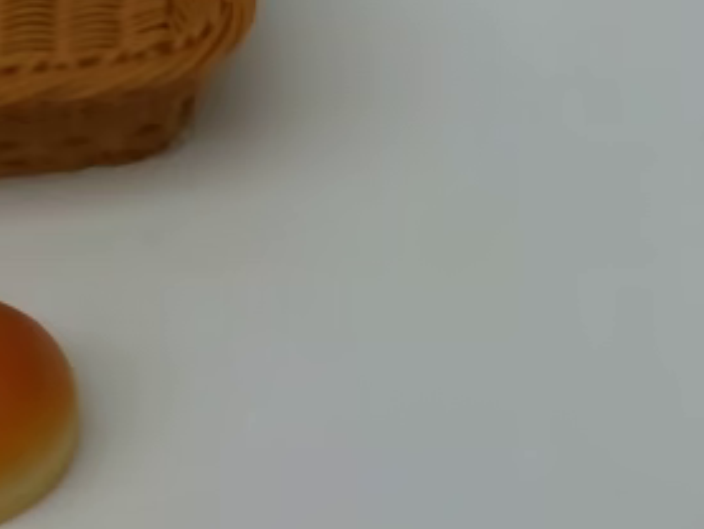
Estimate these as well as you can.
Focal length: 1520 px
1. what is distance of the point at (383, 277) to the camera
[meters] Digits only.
0.498
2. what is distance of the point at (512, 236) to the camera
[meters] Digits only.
0.506
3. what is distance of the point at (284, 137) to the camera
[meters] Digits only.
0.546
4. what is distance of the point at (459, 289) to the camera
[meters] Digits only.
0.492
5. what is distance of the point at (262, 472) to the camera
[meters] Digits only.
0.450
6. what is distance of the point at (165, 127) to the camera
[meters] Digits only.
0.520
